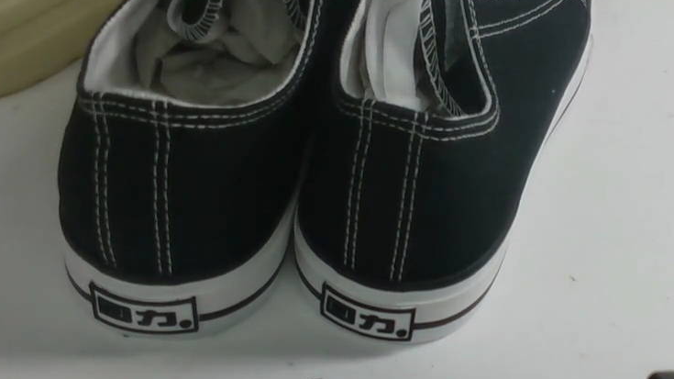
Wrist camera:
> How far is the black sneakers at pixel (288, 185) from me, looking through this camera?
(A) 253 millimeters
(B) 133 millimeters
(A)
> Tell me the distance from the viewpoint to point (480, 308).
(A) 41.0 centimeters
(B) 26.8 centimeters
(B)
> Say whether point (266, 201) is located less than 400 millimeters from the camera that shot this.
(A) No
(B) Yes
(B)
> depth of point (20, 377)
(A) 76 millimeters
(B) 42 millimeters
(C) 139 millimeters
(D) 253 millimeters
(D)
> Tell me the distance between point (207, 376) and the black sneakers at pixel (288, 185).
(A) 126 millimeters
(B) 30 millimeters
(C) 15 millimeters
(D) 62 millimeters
(D)
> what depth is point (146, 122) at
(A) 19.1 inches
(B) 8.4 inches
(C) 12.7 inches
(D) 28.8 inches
(B)
